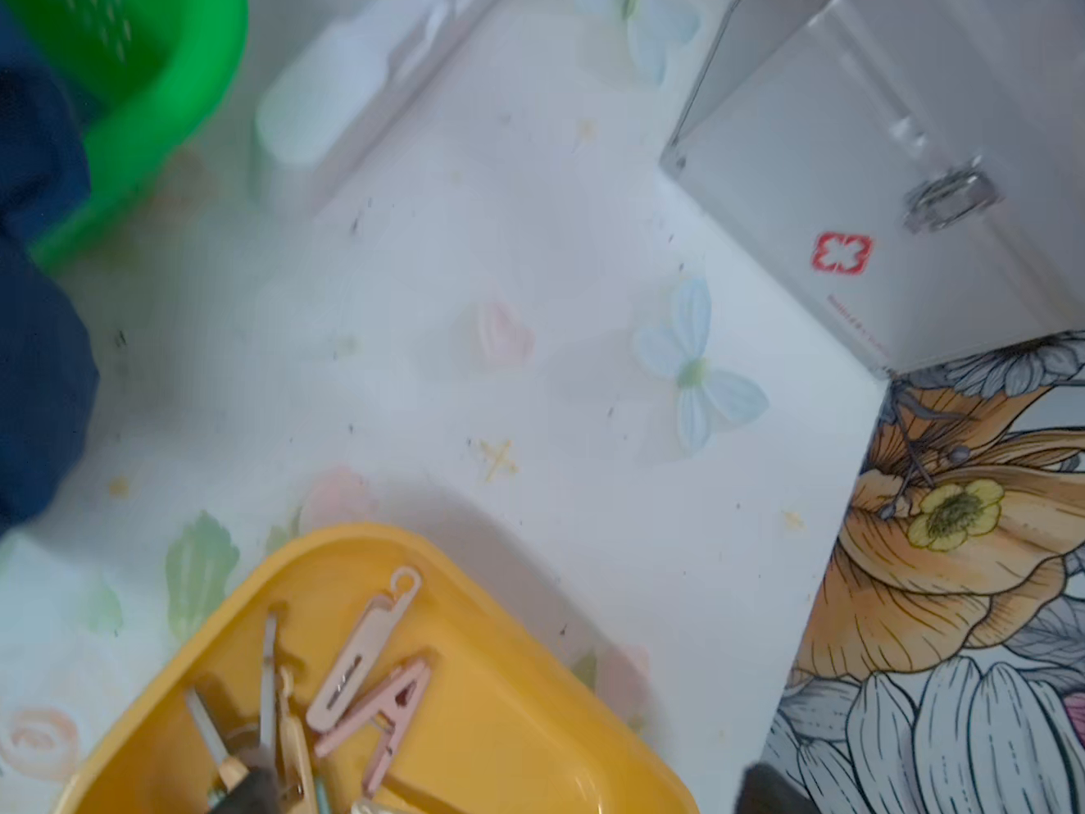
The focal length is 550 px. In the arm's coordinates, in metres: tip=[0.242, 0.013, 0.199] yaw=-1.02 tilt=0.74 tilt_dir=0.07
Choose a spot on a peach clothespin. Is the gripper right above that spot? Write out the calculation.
Peach clothespin: pixel (344, 680)
Going straight down, the gripper lands at: (365, 660)
Offset right in the image ≈ -0.008 m
Offset up in the image ≈ -0.008 m
Image right, in the arm's axes = (cos(yaw), sin(yaw)) = (cos(-1.02), sin(-1.02)) = (0.523, -0.852)
Image up, in the arm's axes = (-sin(yaw), cos(yaw)) = (0.852, 0.523)
Move = offset right · image right + offset up · image up = -0.008 · (0.523, -0.852) + (-0.008) · (0.852, 0.523) = (-0.011, 0.003) m
Target = tip + move = (0.242, 0.013) + (-0.011, 0.003) = (0.231, 0.016) m
Distance to move = √((-0.011)² + 0.003²) = 0.011 m
Lined up (within 0.02 m)? 0.011 < 0.02, so yes
